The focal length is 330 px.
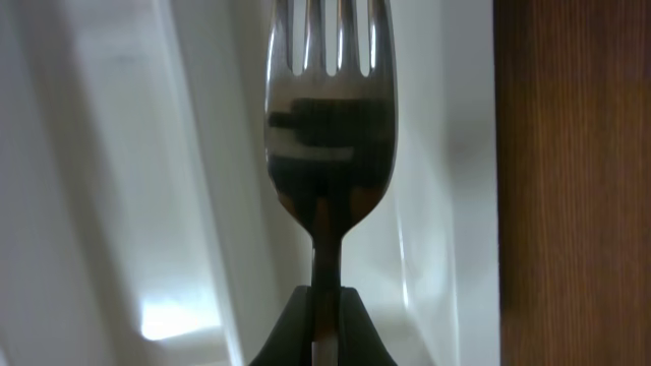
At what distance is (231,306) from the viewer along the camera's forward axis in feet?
0.619

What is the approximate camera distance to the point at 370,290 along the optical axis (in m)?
0.197

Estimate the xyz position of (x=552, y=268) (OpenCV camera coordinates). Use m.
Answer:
(0.139, 0.053, 0.197)

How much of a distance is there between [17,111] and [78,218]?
0.062 metres

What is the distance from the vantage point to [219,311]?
0.639 ft

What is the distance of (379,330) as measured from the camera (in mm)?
200

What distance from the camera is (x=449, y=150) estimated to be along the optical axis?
0.454 ft

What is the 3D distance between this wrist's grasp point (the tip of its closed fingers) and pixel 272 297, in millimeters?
104

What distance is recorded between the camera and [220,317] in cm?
19.6

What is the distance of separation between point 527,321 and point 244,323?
6.79 inches

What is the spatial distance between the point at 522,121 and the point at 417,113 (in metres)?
0.069

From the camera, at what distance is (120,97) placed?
17.4 cm

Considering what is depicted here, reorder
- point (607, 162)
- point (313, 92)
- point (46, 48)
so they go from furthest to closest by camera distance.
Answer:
point (607, 162) → point (46, 48) → point (313, 92)

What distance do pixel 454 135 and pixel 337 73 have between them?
0.076m

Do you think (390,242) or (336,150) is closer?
(336,150)

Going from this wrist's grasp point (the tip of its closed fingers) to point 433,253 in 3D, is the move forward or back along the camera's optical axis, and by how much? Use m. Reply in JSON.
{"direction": "forward", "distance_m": 0.072}

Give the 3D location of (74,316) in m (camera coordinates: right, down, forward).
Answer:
(-0.143, 0.078, 0.189)

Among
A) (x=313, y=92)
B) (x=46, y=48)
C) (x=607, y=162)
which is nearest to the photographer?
(x=313, y=92)

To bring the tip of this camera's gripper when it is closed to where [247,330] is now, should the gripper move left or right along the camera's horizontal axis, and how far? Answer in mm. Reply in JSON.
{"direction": "left", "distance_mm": 43}

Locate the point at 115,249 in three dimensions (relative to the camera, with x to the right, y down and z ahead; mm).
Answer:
(-118, 39, 186)

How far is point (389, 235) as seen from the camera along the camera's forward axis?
194mm

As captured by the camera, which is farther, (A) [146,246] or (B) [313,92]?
(A) [146,246]

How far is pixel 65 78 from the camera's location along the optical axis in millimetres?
169

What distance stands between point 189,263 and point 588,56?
24.8cm

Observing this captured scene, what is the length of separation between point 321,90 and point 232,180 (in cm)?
10.8

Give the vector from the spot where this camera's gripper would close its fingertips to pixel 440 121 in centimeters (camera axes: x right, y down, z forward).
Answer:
(4.9, -6.0, 4.2)

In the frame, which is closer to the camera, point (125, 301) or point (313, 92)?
point (313, 92)
